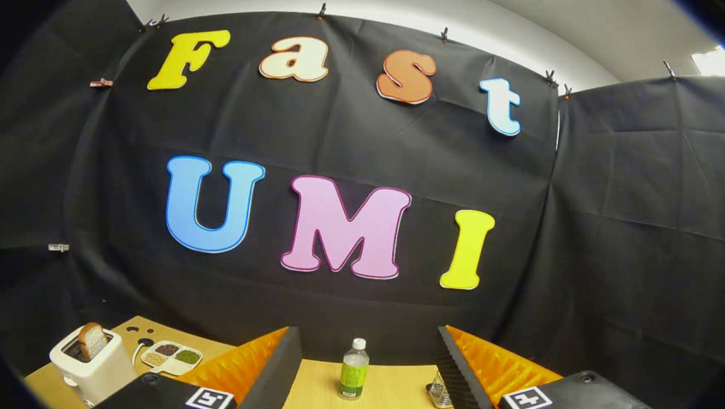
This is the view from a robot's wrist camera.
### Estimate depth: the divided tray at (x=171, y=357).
approximately 0.518 m

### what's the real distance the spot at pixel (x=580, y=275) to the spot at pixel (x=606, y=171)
approximately 0.436 m

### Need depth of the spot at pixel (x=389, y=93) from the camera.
approximately 0.842 m

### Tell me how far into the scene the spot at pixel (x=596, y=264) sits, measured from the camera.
approximately 0.662 m

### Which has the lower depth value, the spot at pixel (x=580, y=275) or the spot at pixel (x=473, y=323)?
the spot at pixel (x=580, y=275)

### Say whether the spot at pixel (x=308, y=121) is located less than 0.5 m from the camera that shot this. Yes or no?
no

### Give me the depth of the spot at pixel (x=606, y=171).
approximately 0.708 m

